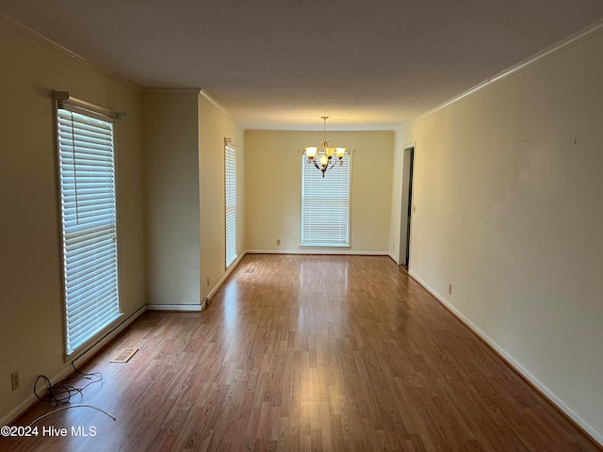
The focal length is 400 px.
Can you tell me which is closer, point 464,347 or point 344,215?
point 464,347

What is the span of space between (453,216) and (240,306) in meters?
2.74

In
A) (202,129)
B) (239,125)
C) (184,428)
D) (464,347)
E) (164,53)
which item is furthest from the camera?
(239,125)

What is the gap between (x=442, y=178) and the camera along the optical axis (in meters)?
5.05

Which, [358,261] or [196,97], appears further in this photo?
[358,261]

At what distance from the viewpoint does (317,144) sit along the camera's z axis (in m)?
7.95

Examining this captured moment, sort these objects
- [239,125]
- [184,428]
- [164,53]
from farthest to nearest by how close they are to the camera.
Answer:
[239,125], [164,53], [184,428]

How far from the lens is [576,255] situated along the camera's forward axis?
254 centimetres

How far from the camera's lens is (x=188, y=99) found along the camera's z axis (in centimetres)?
429

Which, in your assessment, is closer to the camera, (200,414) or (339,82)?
(200,414)

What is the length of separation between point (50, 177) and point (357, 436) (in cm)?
265

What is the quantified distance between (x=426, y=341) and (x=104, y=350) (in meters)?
2.98

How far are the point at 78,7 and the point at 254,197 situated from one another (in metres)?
5.91

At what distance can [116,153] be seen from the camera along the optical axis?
376cm

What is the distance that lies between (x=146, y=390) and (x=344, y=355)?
1631 mm

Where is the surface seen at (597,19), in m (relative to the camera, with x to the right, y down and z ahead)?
(1.67, -1.17, 2.25)

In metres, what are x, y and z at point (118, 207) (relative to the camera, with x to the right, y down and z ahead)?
(-1.76, -0.18, 3.82)

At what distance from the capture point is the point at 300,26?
2393mm

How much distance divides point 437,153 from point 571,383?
332cm

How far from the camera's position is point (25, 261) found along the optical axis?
2.53 m

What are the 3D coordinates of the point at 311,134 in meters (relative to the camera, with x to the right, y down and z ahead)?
(0.20, -1.82, 7.89)

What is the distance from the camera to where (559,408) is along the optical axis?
8.79 feet

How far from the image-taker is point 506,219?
342 centimetres
